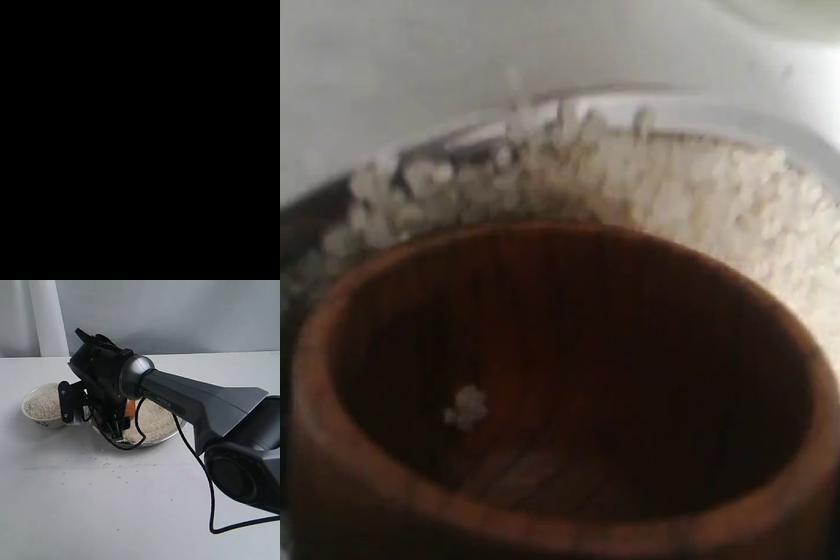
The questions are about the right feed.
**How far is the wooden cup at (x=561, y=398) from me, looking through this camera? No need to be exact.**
12 centimeters

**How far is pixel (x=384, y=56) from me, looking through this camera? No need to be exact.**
10 centimeters

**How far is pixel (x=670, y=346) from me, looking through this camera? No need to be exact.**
11 centimeters

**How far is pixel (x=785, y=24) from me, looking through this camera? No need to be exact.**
15 centimeters

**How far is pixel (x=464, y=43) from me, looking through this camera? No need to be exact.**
11 centimeters

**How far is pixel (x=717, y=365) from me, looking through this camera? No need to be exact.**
11 centimeters

